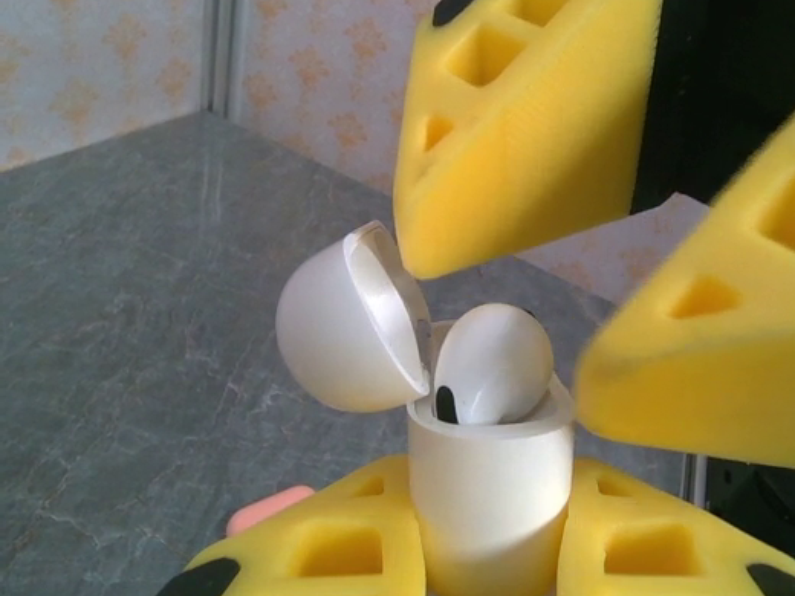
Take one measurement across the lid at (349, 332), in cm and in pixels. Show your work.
Physical size ≈ 2.0 cm
Endpoints: (286, 364), (422, 297)
Size in the image = √((422 − 286)² + (364 − 297)²) = 152 px
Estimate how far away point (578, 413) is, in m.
0.068
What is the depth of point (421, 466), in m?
0.069
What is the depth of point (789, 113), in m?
0.113
